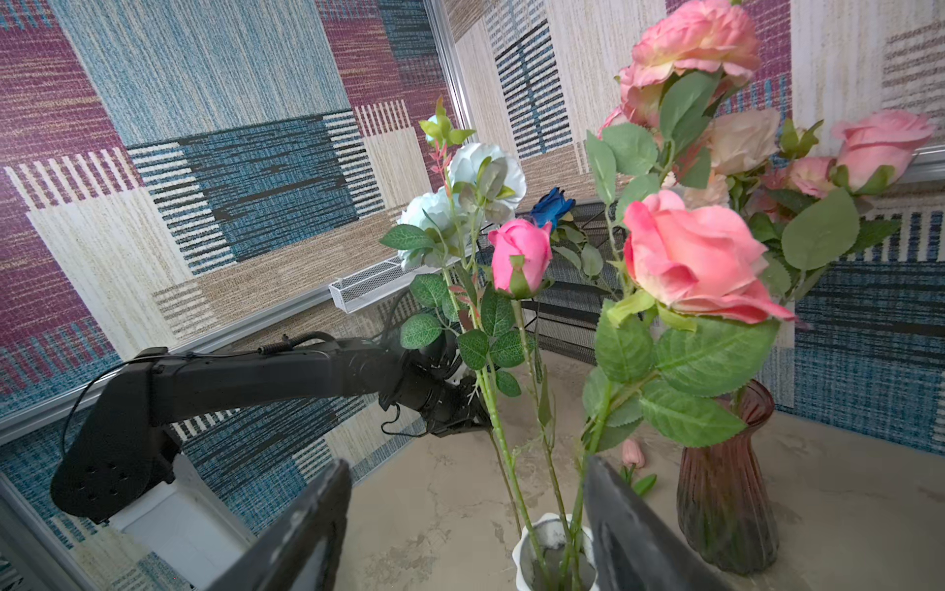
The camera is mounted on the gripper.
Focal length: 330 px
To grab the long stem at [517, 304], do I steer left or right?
right

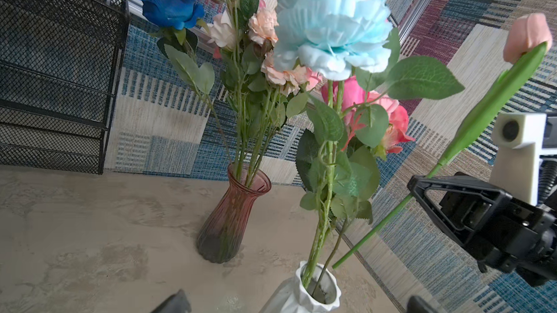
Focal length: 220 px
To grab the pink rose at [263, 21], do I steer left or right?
left

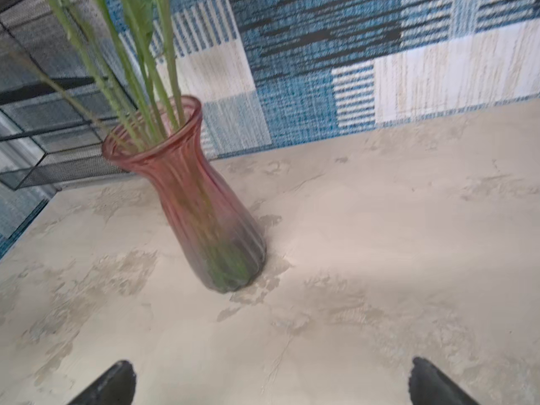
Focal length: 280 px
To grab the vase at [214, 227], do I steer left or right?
left

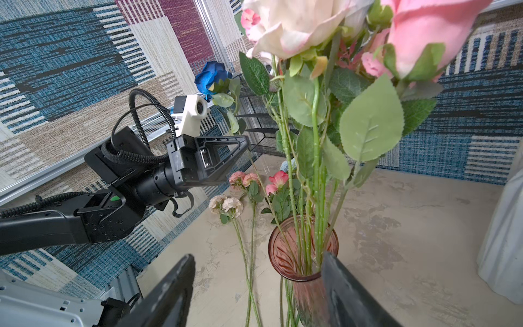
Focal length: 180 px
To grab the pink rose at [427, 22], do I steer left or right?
right

